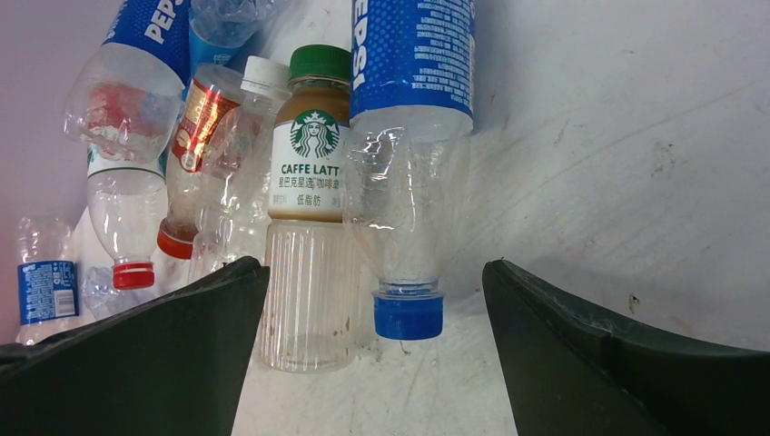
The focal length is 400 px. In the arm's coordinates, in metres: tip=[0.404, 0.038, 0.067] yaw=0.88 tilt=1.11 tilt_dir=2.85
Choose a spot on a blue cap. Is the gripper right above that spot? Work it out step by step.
Blue cap: pixel (408, 318)
Spot straight below the gripper: (404, 264)
Gap right in the image: about 0.003 m
Gap up in the image: about -0.022 m
Image right, in the arm's axes = (cos(yaw), sin(yaw)) = (cos(0.88), sin(0.88)) = (0.637, 0.771)
Image up, in the arm's axes = (-sin(yaw), cos(yaw)) = (-0.771, 0.637)
Move = gap right * image right + gap up * image up = 0.003 * (0.637, 0.771) + (-0.022) * (-0.771, 0.637) = (0.019, -0.012) m
Goal = tip + move = (0.404, 0.038) + (0.019, -0.012) = (0.423, 0.026) m
Distance to move = sqrt(0.019^2 + (-0.012)^2) = 0.022 m
Lined up (within 0.02 m)? 0.022 >= 0.02, so no
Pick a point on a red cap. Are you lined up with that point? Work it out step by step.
Red cap: pixel (132, 276)
Spot straight below the gripper: (404, 264)
Gap right in the image: about -0.293 m
Gap up in the image: about -0.015 m
Image right, in the arm's axes = (cos(yaw), sin(yaw)) = (cos(0.88), sin(0.88)) = (0.637, 0.771)
Image up, in the arm's axes = (-sin(yaw), cos(yaw)) = (-0.771, 0.637)
Move = gap right * image right + gap up * image up = -0.293 * (0.637, 0.771) + (-0.015) * (-0.771, 0.637) = (-0.175, -0.235) m
Goal = tip + move = (0.404, 0.038) + (-0.175, -0.235) = (0.229, -0.197) m
Distance to move = sqrt((-0.175)^2 + (-0.235)^2) = 0.293 m
Lined up (within 0.02 m)? 0.293 >= 0.02, so no
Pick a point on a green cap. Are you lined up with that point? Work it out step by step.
Green cap: pixel (321, 61)
Spot straight below the gripper: (404, 264)
Gap right in the image: about -0.052 m
Gap up in the image: about 0.105 m
Image right, in the arm's axes = (cos(yaw), sin(yaw)) = (cos(0.88), sin(0.88)) = (0.637, 0.771)
Image up, in the arm's axes = (-sin(yaw), cos(yaw)) = (-0.771, 0.637)
Move = gap right * image right + gap up * image up = -0.052 * (0.637, 0.771) + 0.105 * (-0.771, 0.637) = (-0.114, 0.027) m
Goal = tip + move = (0.404, 0.038) + (-0.114, 0.027) = (0.290, 0.065) m
Distance to move = sqrt((-0.114)^2 + 0.027^2) = 0.117 m
Lined up (within 0.02 m)? 0.117 >= 0.02, so no
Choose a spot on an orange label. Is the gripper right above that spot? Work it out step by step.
Orange label: pixel (207, 108)
Spot straight below the gripper: (404, 264)
Gap right in the image: about -0.149 m
Gap up in the image: about 0.100 m
Image right, in the arm's axes = (cos(yaw), sin(yaw)) = (cos(0.88), sin(0.88)) = (0.637, 0.771)
Image up, in the arm's axes = (-sin(yaw), cos(yaw)) = (-0.771, 0.637)
Move = gap right * image right + gap up * image up = -0.149 * (0.637, 0.771) + 0.100 * (-0.771, 0.637) = (-0.172, -0.051) m
Goal = tip + move = (0.404, 0.038) + (-0.172, -0.051) = (0.232, -0.013) m
Distance to move = sqrt((-0.172)^2 + (-0.051)^2) = 0.179 m
Lined up (within 0.02 m)? 0.179 >= 0.02, so no
